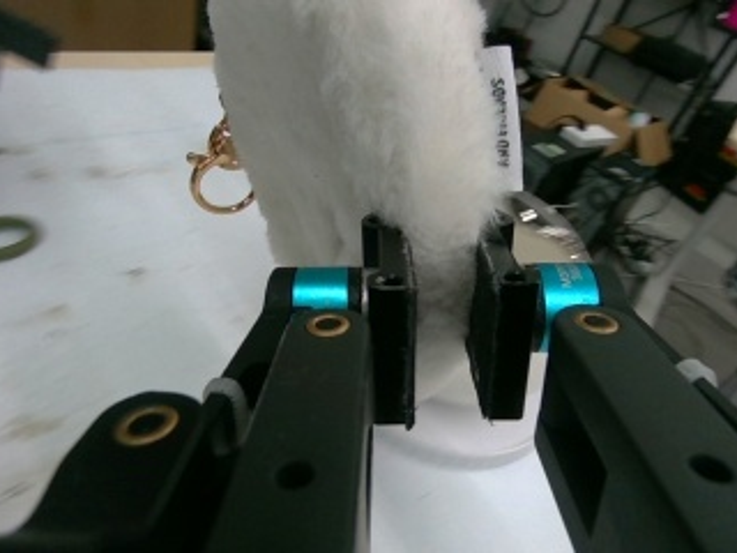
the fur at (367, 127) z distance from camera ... 4 in
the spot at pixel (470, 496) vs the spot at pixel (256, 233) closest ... the spot at pixel (470, 496)
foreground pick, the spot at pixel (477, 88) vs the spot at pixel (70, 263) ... the spot at pixel (477, 88)
